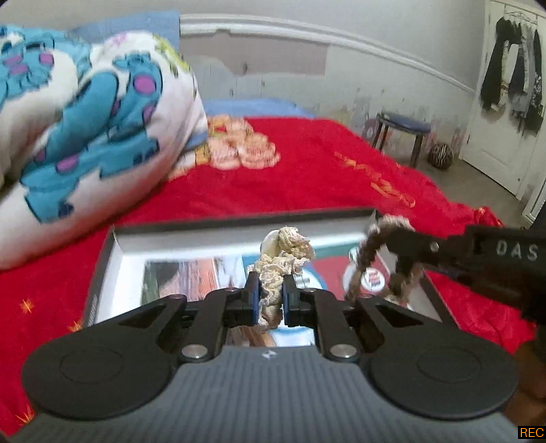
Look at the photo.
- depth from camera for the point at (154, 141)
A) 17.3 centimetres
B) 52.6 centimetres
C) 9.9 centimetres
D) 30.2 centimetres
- D
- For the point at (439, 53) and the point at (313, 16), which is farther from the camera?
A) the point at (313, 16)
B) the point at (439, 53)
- B
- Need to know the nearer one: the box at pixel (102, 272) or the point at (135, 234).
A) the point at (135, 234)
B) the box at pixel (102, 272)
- B
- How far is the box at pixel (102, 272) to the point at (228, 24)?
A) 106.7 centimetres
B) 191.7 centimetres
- A
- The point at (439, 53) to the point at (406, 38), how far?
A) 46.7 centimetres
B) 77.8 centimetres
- A
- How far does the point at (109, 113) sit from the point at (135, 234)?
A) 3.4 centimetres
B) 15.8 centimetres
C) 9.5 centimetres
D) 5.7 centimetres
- B
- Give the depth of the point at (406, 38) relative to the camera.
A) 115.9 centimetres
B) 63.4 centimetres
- A
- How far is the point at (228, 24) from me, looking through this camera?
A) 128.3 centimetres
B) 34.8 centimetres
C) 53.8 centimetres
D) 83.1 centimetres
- D
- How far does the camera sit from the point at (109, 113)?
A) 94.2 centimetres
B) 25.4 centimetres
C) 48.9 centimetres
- B
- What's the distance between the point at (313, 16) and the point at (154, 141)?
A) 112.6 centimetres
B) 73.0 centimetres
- A
